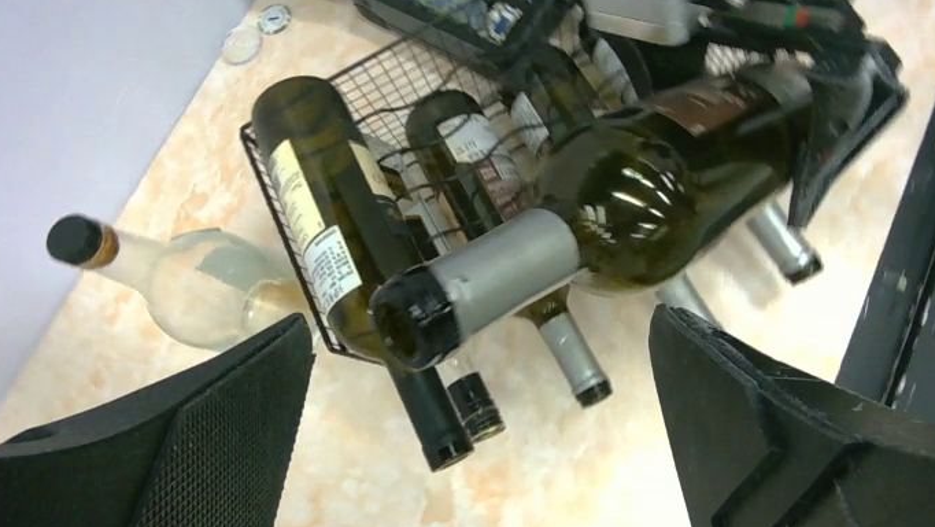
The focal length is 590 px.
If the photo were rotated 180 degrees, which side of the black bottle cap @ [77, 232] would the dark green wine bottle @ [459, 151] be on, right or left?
left
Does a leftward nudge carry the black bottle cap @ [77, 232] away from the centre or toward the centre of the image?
away from the centre
